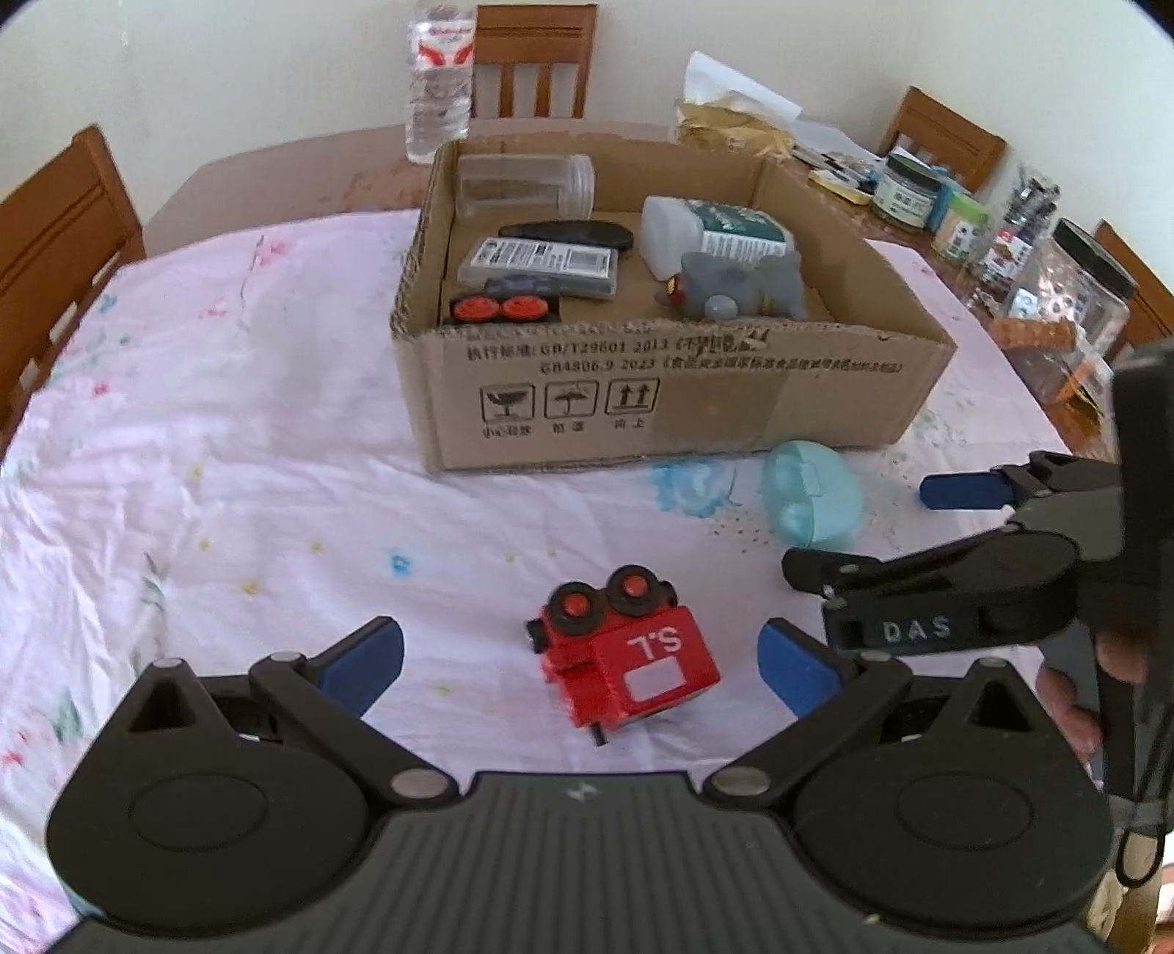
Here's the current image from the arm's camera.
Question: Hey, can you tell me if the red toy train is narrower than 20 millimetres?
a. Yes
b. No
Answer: b

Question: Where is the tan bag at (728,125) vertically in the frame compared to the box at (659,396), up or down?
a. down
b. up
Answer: b

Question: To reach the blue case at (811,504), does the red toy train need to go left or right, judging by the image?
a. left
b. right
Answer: b

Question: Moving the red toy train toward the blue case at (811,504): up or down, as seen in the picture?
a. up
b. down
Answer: a

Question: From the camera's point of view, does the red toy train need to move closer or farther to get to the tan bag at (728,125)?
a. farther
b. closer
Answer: a

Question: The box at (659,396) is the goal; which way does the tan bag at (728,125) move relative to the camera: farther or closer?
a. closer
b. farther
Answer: a

